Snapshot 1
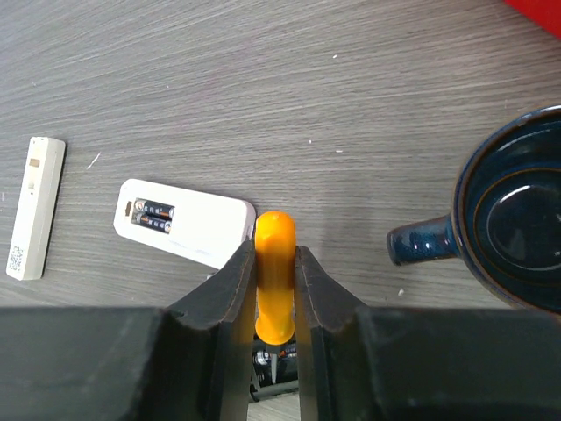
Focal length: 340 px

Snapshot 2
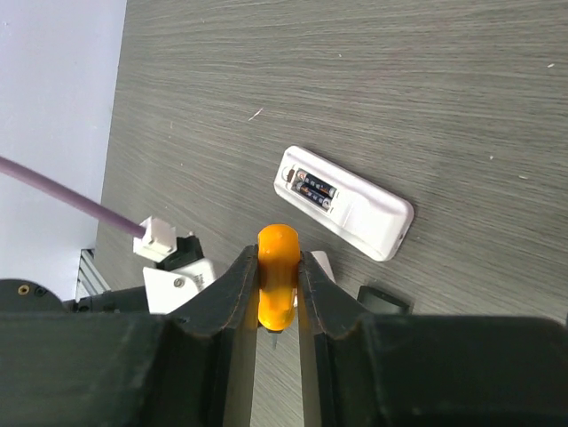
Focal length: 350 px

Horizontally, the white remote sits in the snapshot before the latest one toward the left.
